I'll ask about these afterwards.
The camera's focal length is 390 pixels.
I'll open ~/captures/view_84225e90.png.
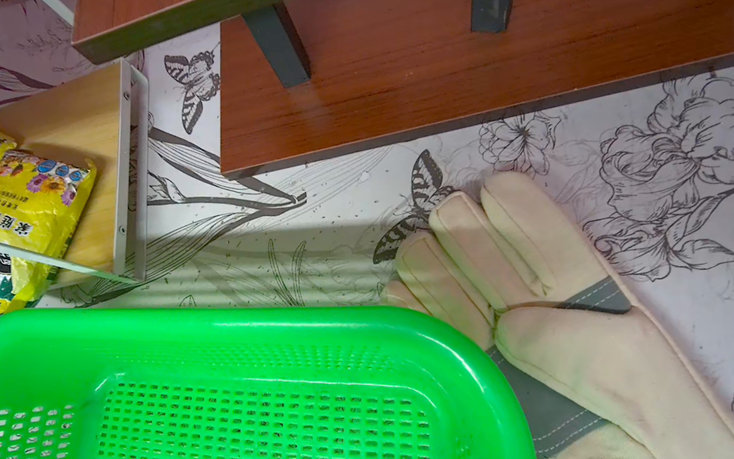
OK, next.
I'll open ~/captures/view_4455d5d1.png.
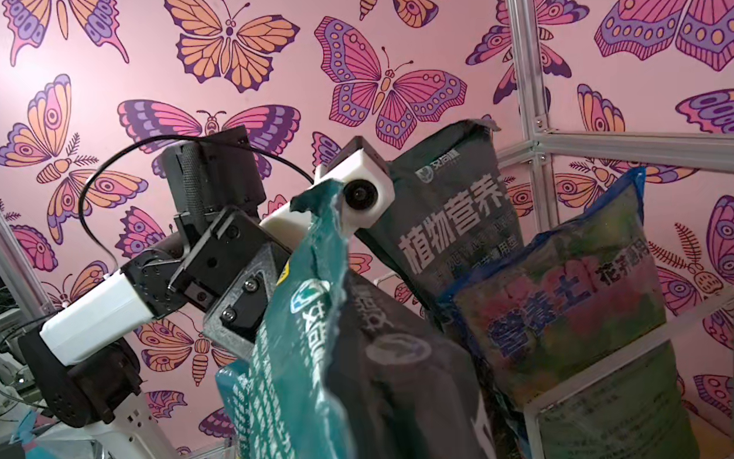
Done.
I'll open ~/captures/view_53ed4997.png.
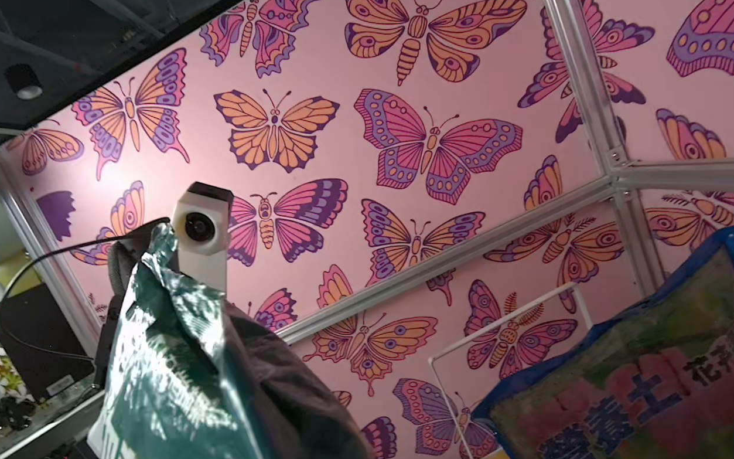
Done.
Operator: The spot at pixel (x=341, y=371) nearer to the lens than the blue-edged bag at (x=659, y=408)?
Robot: no
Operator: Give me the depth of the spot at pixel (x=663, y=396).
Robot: 24.8 centimetres
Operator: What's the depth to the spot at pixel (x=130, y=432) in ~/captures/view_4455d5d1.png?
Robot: 44.4 centimetres
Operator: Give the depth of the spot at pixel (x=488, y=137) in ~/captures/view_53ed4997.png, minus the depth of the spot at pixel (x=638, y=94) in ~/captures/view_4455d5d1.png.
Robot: 13.0 centimetres
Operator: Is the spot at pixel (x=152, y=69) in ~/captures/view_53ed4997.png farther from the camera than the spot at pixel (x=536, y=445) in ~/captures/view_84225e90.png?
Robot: yes
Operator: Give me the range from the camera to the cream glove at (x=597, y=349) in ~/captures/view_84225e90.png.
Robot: 24.2 centimetres
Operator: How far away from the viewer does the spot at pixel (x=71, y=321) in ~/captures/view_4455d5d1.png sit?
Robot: 35.6 centimetres
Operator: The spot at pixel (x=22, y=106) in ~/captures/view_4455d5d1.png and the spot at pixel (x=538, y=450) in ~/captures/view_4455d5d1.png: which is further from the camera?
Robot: the spot at pixel (x=22, y=106) in ~/captures/view_4455d5d1.png
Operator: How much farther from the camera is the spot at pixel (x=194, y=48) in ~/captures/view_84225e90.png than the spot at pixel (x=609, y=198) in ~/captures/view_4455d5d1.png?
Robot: 7.0 centimetres
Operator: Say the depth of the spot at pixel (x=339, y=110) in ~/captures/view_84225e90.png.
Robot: 33.4 centimetres
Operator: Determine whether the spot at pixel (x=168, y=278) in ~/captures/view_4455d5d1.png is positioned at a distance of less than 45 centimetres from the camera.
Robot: yes
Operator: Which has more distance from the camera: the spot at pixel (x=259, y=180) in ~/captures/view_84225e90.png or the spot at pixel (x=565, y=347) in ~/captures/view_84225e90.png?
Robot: the spot at pixel (x=259, y=180) in ~/captures/view_84225e90.png
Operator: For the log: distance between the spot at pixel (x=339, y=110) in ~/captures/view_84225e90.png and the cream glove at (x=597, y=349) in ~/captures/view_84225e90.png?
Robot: 24.2 centimetres
